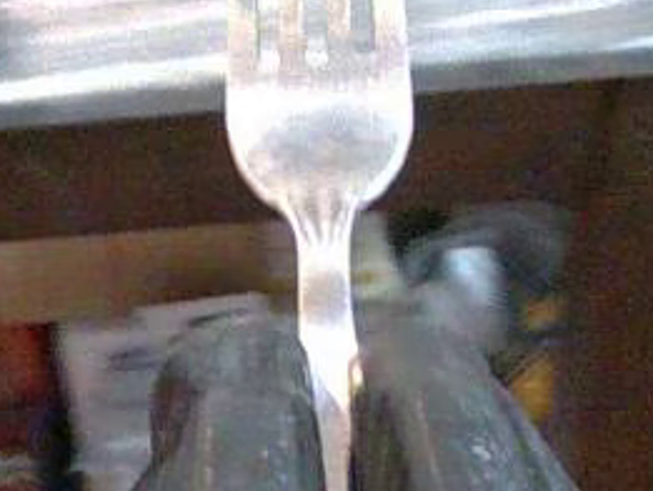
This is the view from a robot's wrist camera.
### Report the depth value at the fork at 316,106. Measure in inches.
Approximately 5 inches.

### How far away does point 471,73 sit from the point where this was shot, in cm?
Roughly 55 centimetres.

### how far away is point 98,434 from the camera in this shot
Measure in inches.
Its depth is about 40 inches.

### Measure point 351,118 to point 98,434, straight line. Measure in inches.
Somewhere around 37 inches.

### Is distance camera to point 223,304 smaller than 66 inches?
Yes

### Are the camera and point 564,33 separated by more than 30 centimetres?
Yes

